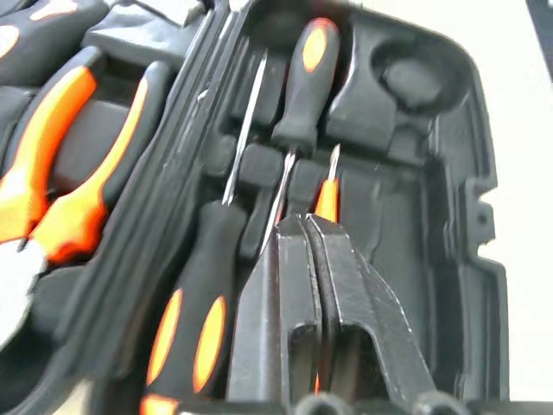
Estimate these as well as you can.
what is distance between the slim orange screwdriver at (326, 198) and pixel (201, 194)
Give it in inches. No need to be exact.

Looks like 2in.

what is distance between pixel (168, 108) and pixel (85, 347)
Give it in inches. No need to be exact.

Looks like 4in.

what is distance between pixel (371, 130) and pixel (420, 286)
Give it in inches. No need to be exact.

Looks like 3in.

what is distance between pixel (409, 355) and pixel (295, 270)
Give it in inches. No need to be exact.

Looks like 1in.

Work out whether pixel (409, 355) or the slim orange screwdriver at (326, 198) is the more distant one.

I'd go with the slim orange screwdriver at (326, 198).

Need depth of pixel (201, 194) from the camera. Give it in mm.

Pixel (201, 194) sits about 144mm away.

